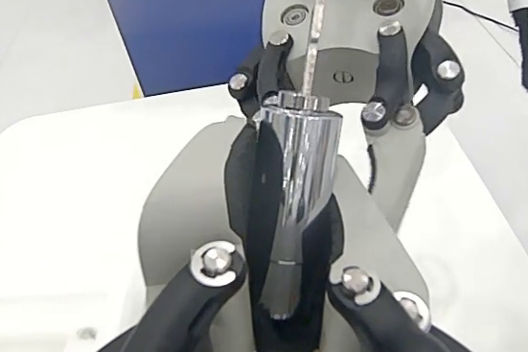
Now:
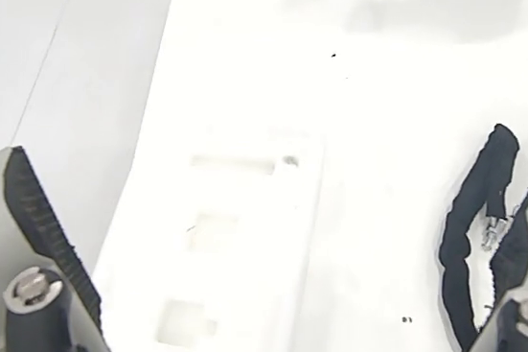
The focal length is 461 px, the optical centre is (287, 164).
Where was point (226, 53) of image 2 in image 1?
[40, 207]
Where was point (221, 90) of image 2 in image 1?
[27, 253]
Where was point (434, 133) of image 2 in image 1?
hidden
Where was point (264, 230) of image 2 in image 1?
out of view
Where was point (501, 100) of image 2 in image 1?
hidden
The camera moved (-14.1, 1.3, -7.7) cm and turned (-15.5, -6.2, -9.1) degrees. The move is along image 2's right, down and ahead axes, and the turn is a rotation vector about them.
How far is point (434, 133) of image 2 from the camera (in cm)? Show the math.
Match in image 1: hidden, so can't triangulate
Depth by eye ~ 54.0 cm
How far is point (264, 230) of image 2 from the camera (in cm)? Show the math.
Match in image 1: out of view, so can't triangulate
Depth by eye ~ 45.7 cm
